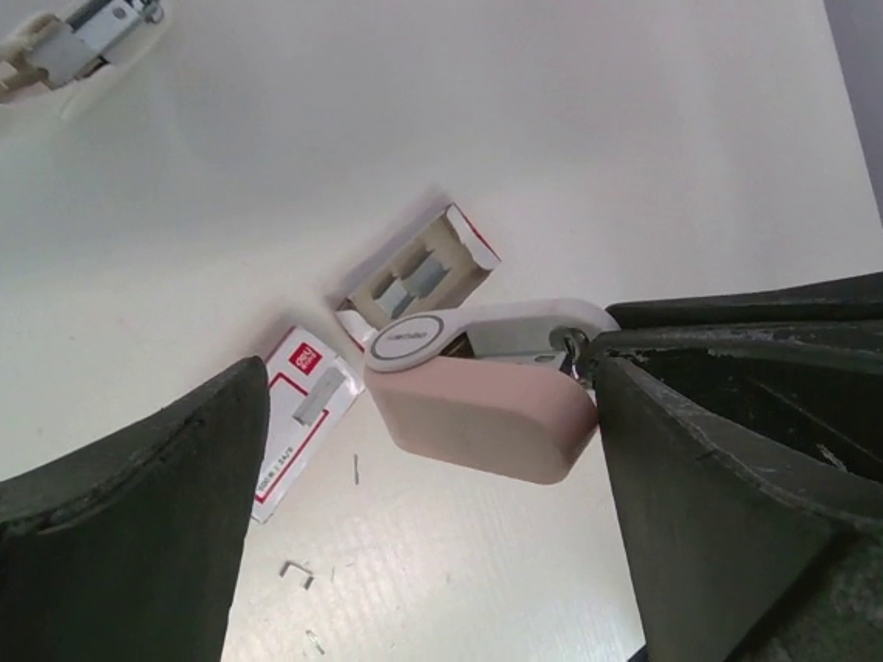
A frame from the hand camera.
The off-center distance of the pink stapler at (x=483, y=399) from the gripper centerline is 1.1 cm right.
